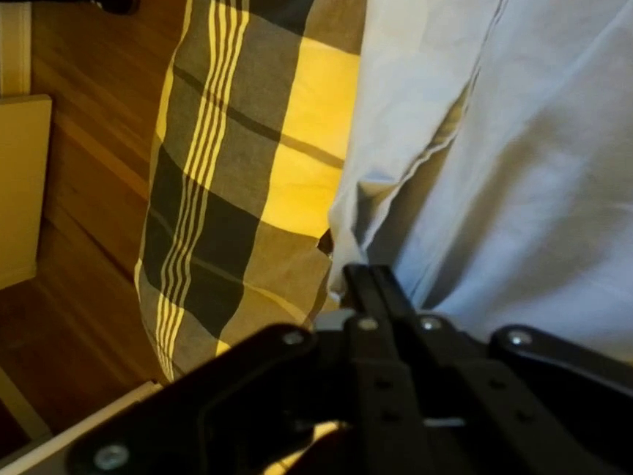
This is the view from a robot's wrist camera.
> How far away does the wooden floor at (88, 166) sit from the point where this was shot?
About 6.1 ft
> what's the real distance the wooden floor at (88, 166) to the spot at (152, 292)
About 4.8 ft
> I'd like the distance from the camera to the spot at (78, 323).
About 7.7 ft
> So how far away from us is the spot at (308, 141) in this picture?
About 1.4 ft
> Looking at this photo, is the spot at (303, 250) farther from the camera than the spot at (152, 292)? (Y/N)
N
> what depth is the spot at (108, 273) at
About 6.7 ft
